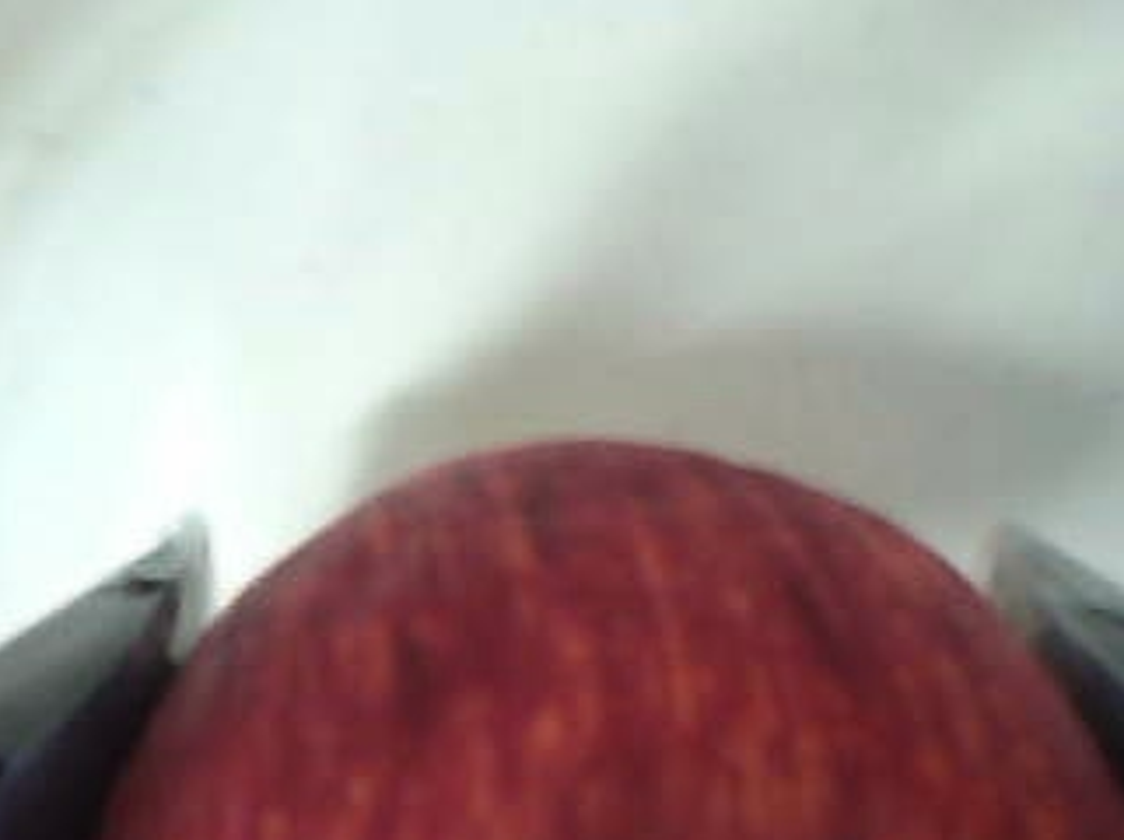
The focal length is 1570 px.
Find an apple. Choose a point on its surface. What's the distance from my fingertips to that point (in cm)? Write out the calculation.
Where the fingertips would meet: at (604, 572), depth: about 13.4 cm
Apple: at (614, 778), depth: about 7.8 cm
Ahead = object depth - fingertip depth = 7.8 - 13.4 = -5.6 cm
Right of the fingertips: about 0.1 cm
Down from the fingertips: about -0.1 cm
Straight-line distance = sqrt(ahead^2 + right^2 + down^2) = sqrt((-5.6)^2 + 0.1^2 + (-0.1)^2) = 5.6 cm
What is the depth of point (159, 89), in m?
0.14
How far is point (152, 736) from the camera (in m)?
0.09
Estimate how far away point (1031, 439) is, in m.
0.14
